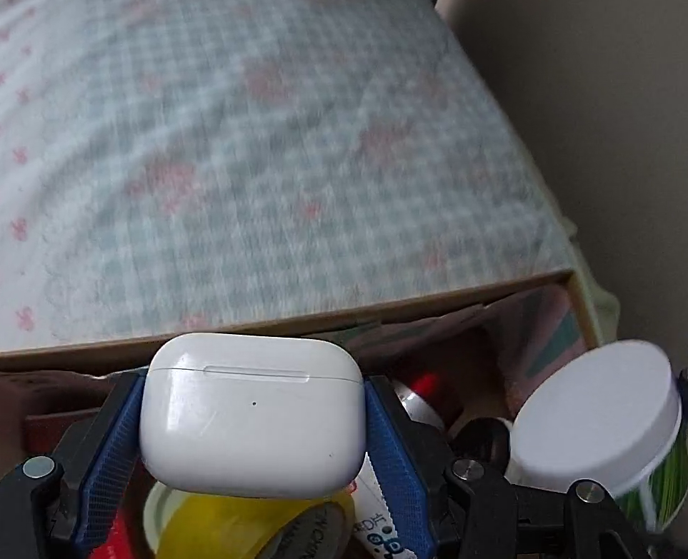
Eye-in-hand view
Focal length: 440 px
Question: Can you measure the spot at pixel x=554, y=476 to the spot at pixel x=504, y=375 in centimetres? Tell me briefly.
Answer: Best guess: 17 cm.

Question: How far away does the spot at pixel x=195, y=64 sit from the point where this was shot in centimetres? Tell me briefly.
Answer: About 31 cm from the camera.

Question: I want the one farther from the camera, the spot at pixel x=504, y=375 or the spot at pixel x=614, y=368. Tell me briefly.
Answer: The spot at pixel x=504, y=375 is more distant.

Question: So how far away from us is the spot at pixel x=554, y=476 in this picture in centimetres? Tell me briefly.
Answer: 12 cm from the camera.

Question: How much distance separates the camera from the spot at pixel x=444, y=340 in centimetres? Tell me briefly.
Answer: It's about 29 cm away.

